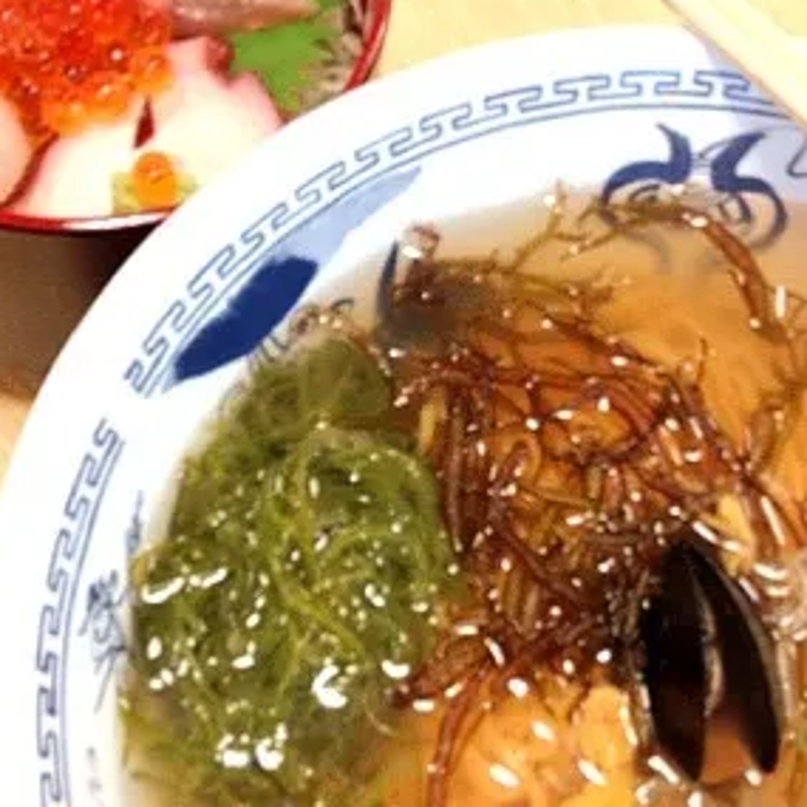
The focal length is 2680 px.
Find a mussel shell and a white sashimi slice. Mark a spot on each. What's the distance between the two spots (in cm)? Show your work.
Mussel shell: at (706, 661), depth ≈ 43.4 cm
White sashimi slice: at (171, 131), depth ≈ 46.7 cm
Gap across the image ≈ 12.7 cm
Depth gap = 46.7 - 43.4 = 3.3 cm
Distance = √(gap across the image² + depth gap²) = √(12.7² + 3.3²) = 13.1 cm
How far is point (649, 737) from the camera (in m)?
0.447
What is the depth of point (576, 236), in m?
0.466
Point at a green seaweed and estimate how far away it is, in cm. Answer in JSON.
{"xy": [276, 644], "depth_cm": 43.3}
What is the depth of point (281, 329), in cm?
43.8
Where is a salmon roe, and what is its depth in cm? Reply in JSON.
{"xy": [60, 43], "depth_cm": 46.8}
